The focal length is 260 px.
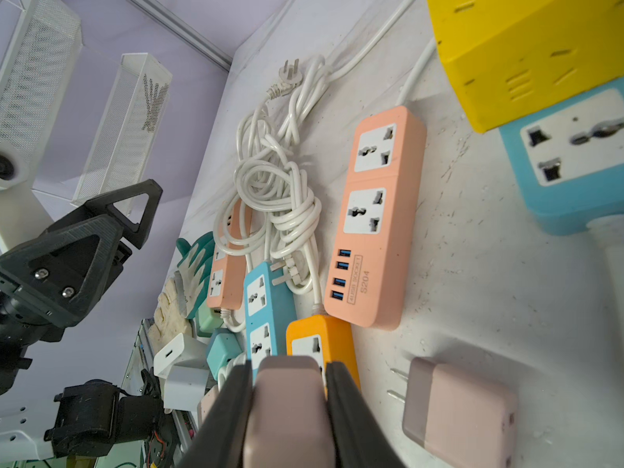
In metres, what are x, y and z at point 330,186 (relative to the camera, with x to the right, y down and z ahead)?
(0.019, -0.050, 0.292)

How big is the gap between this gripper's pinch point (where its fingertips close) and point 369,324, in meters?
0.101

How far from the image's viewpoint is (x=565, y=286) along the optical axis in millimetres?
148

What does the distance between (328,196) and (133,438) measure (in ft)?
1.617

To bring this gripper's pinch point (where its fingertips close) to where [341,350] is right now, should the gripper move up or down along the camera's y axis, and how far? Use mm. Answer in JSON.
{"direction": "down", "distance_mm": 35}

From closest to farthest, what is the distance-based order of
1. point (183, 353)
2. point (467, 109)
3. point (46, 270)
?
point (467, 109)
point (46, 270)
point (183, 353)

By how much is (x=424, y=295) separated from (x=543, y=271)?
0.064 metres

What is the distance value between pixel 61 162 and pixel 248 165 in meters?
0.519

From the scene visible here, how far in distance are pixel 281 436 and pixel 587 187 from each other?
15.8 cm

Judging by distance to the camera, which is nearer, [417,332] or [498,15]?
[498,15]

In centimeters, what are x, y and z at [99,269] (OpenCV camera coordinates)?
(-17.3, 2.7, 19.7)

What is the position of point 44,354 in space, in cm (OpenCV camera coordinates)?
(-63.3, 26.6, 56.2)

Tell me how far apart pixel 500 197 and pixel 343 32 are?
29.8 cm

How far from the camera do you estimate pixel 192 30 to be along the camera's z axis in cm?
66.4

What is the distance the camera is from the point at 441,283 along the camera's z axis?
18.8 centimetres

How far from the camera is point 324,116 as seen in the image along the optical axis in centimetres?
33.4

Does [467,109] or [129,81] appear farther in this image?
[129,81]

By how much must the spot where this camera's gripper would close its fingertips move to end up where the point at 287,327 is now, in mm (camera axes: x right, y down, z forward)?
(-16, 37, 164)

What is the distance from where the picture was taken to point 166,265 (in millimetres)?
714

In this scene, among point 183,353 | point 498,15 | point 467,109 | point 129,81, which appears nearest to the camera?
point 498,15

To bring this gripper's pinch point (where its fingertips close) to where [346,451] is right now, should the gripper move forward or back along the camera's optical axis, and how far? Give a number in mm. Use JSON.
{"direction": "back", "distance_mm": 31}

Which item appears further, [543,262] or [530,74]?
[543,262]

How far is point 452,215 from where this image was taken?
19.5cm

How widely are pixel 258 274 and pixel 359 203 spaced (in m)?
0.141

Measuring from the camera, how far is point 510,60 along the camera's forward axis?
0.119 m

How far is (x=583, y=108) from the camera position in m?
0.136

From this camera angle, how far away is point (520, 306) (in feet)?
0.516
